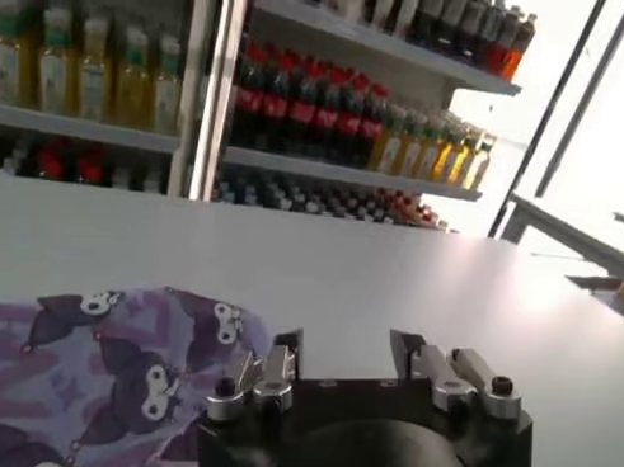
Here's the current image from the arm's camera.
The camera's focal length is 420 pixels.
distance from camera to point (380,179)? 1.23 m or so.
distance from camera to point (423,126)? 1.23 m or so.
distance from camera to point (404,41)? 1.11 m or so.
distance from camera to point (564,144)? 2.31 m or so.
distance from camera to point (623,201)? 2.74 m or so.
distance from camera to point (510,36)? 1.23 m or so.
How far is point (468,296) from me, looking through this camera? 0.50 m or so.
